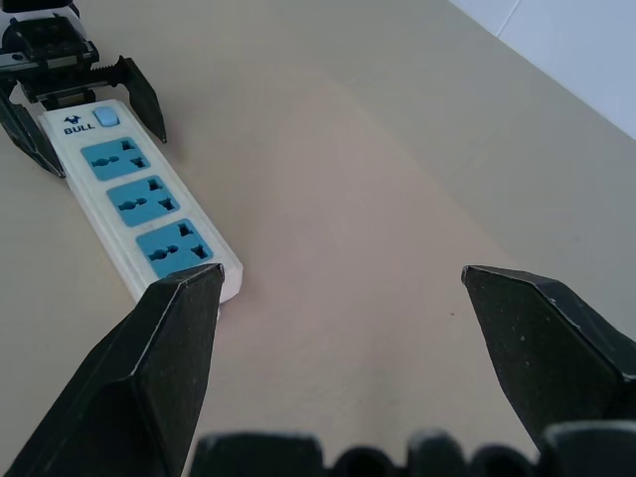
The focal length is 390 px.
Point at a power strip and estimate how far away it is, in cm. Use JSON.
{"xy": [155, 233], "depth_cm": 22.6}
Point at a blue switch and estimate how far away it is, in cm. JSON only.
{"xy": [104, 113], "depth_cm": 27.1}
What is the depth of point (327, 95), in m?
0.400
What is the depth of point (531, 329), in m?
0.074
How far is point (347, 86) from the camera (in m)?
0.416
